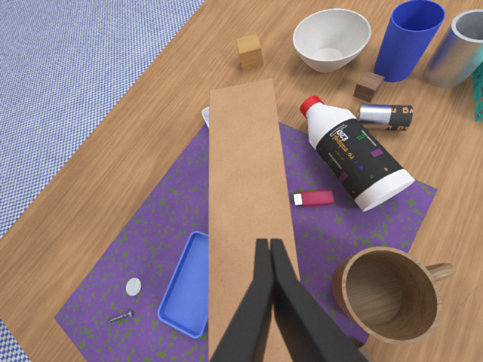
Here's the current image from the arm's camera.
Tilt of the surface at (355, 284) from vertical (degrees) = 90
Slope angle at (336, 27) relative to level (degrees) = 59
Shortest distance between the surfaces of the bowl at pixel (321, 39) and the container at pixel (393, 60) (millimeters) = 17
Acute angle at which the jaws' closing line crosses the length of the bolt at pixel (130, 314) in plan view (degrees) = 18
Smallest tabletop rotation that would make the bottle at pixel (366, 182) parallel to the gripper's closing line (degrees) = 63
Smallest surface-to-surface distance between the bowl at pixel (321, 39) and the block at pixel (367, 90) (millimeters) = 26
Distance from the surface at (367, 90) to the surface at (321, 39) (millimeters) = 132
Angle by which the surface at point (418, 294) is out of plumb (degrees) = 1
